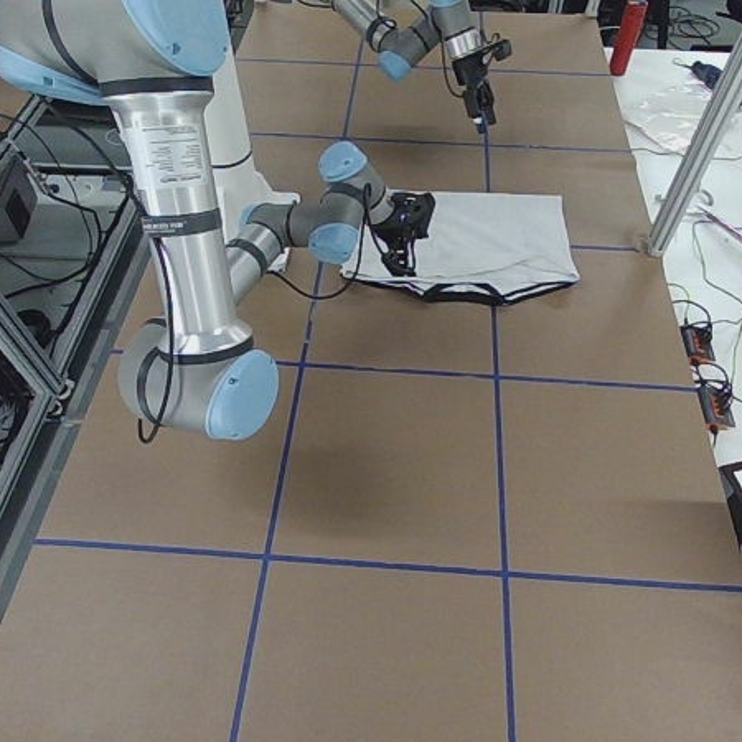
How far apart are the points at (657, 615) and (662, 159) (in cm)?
142.3
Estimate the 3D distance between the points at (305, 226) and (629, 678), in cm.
87.1
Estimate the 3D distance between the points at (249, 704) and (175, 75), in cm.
83.1
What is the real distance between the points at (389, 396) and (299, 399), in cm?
18.0
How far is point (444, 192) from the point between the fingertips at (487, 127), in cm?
18.1
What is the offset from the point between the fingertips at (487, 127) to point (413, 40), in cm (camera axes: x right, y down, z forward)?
-18.3, -18.9, -4.2
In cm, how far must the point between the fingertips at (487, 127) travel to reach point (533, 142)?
28.9
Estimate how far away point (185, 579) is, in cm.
100.2
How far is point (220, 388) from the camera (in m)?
0.722
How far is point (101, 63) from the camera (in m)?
0.599
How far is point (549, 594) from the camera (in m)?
0.989
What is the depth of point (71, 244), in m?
2.489
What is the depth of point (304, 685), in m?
0.912
